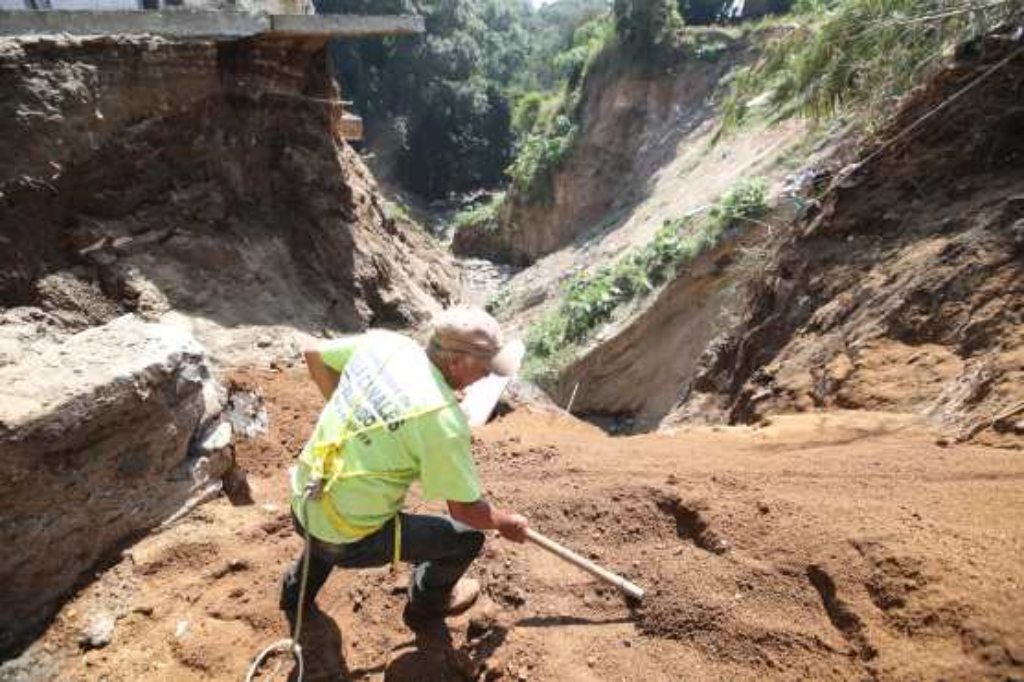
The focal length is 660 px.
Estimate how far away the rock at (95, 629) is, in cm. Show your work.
Edges: (82, 631), (114, 631)
Physical span ≈ 13.2 cm
Span in pixels = 114 − 82 = 32 px
Depth = focal length × physical span / span in pixels = 660 × 13.2 / 32 = 272.2 cm
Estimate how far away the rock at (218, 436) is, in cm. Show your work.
Edges: (200, 450), (232, 427)
Physical span ≈ 21.1 cm
Span in pixels = √((232 − 200)² + (450 − 427)²) = 39 px
Depth = focal length × physical span / span in pixels = 660 × 21.1 / 39 = 357.1 cm
